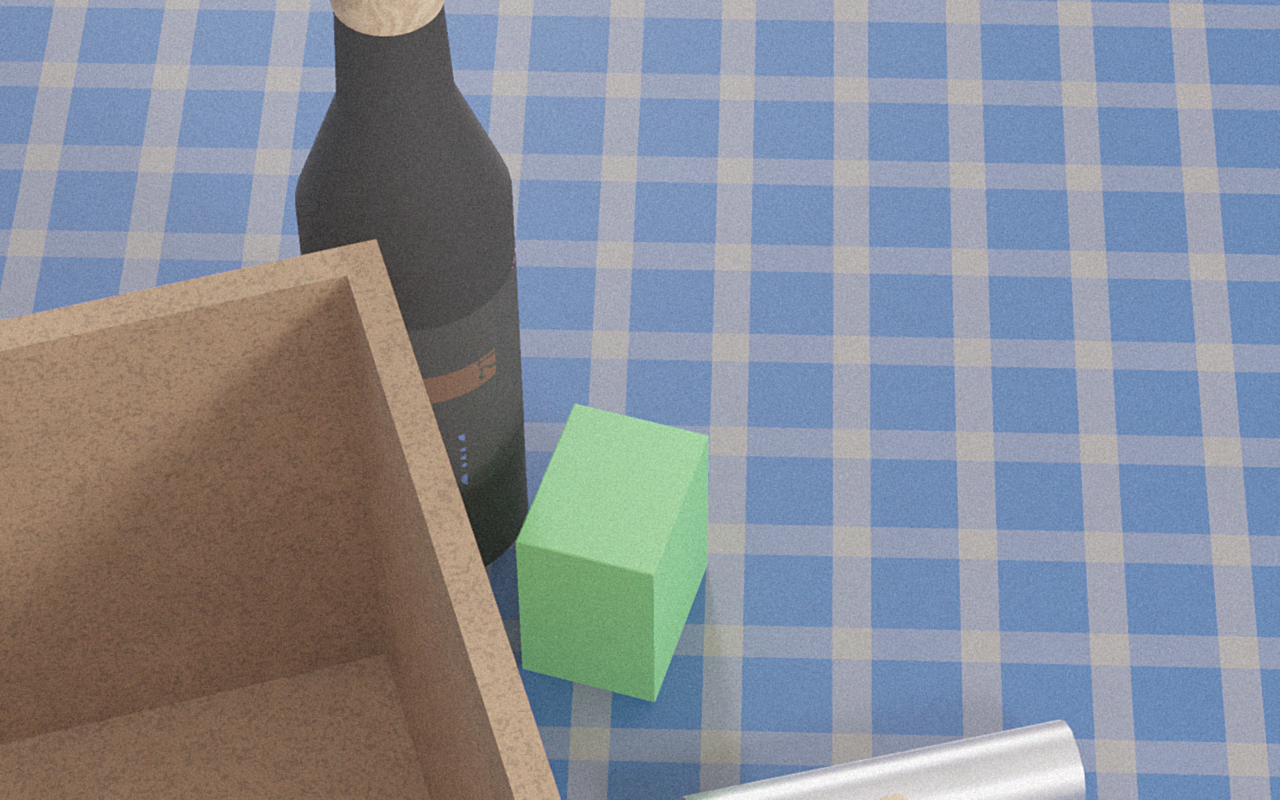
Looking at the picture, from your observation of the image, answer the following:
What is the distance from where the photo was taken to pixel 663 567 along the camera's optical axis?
1.070 metres

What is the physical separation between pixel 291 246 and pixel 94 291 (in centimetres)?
6.4

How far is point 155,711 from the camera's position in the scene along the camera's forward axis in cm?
110.2

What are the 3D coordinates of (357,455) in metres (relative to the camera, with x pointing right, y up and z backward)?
(-0.077, -0.015, -1.042)

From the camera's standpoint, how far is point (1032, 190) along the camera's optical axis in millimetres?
1234

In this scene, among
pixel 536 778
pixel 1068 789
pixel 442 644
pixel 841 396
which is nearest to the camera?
pixel 536 778

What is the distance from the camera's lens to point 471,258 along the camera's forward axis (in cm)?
103.3

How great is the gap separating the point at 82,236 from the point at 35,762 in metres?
0.206

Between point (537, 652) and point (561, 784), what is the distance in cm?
4.1

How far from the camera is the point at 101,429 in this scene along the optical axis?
100.4 centimetres

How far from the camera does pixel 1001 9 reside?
1287mm

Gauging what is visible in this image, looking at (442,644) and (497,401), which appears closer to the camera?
(442,644)

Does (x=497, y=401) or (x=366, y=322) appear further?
(x=497, y=401)

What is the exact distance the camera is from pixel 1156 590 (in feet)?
3.709

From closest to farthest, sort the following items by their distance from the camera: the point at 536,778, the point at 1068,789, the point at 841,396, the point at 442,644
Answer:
1. the point at 536,778
2. the point at 442,644
3. the point at 1068,789
4. the point at 841,396

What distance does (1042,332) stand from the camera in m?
1.195

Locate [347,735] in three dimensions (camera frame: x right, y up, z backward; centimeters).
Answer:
(-8.4, -9.7, -109.6)

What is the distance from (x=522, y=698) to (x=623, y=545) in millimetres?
169

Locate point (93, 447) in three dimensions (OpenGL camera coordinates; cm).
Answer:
(-14.5, -1.3, -100.8)

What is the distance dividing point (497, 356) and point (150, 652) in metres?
0.130

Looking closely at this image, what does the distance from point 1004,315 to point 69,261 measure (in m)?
0.298

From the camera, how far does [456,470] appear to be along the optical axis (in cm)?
109.7
